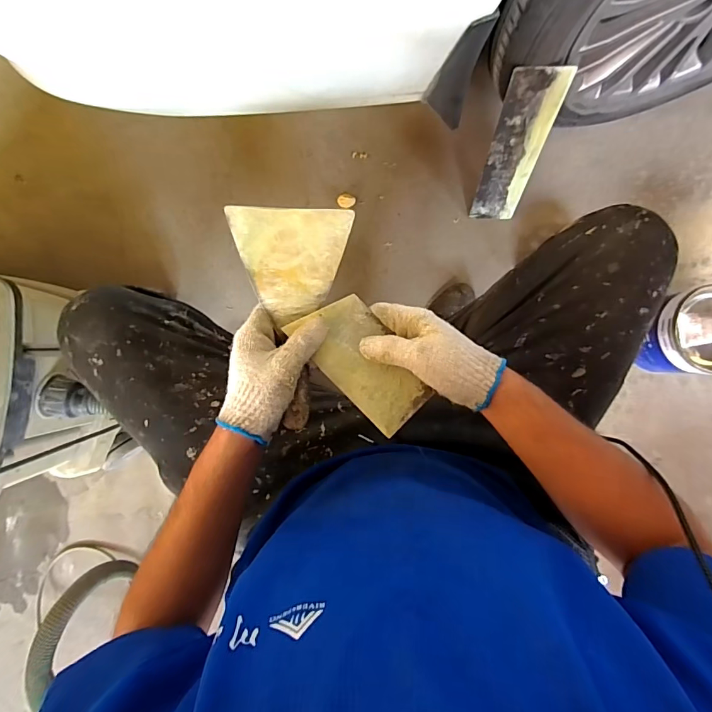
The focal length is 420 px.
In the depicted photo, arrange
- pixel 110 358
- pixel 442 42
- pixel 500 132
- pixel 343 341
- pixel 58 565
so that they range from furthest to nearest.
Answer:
pixel 58 565 > pixel 500 132 > pixel 442 42 > pixel 110 358 > pixel 343 341

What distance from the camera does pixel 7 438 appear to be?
0.585 m

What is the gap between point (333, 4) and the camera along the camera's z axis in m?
0.523

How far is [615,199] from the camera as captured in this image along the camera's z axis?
85.9cm

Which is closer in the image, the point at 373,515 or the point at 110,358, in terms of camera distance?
the point at 373,515

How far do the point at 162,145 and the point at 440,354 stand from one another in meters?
0.840

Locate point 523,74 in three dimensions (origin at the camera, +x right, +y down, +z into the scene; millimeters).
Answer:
(237, -400, 601)

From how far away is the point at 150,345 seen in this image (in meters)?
0.467

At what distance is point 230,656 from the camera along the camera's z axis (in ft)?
0.809

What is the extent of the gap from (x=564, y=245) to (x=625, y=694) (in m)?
0.413

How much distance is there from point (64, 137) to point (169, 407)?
826 mm

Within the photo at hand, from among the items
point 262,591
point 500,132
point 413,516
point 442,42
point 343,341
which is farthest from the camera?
point 500,132

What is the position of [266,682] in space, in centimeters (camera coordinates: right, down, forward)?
(-4.8, 17.4, 22.7)

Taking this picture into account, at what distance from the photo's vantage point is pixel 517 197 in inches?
31.73

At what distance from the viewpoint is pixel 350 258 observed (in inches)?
35.65

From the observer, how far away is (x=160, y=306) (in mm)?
495

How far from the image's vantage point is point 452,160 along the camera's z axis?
877 millimetres

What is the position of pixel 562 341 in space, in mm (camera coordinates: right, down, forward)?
(225, -15, 461)

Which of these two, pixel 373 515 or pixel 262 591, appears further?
pixel 373 515

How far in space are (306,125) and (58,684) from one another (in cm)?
92.2

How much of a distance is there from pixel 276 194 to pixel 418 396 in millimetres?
679

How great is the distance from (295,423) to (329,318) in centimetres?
11.1

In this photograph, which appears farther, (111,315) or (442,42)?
(442,42)
